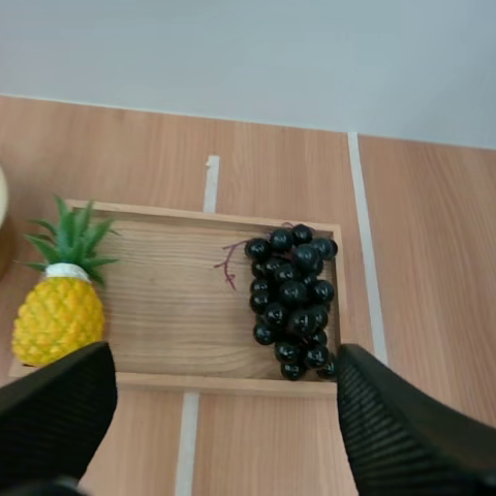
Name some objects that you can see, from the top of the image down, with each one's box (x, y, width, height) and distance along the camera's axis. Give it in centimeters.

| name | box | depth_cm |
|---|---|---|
| yellow toy pineapple | [12, 197, 105, 169] | 27.6 |
| wooden tray | [93, 204, 254, 193] | 35.4 |
| black grape bunch | [245, 224, 93, 157] | 30.5 |

